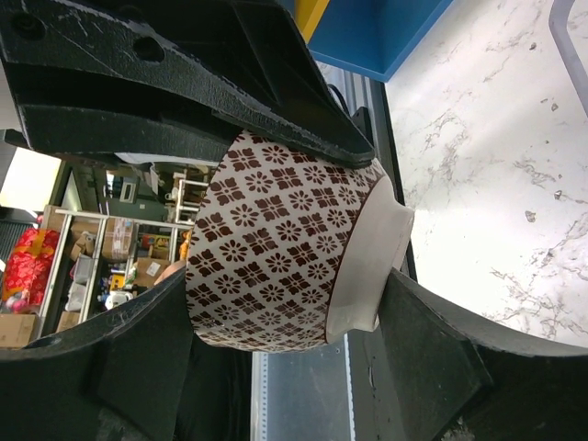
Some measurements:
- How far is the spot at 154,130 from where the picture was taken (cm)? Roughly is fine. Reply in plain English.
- The z-distance from the camera to the spot at 154,130 is 13 cm.
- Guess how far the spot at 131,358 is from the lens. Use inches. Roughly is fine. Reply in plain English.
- The spot at 131,358 appears at a camera distance of 3 in.
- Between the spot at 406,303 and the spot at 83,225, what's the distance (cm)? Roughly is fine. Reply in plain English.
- Measured point to point, the spot at 406,303 and the spot at 83,225 are 407 cm apart.
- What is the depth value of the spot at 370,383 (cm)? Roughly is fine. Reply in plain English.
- Looking through the camera, the spot at 370,383 is about 44 cm away.
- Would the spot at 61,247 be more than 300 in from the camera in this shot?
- no
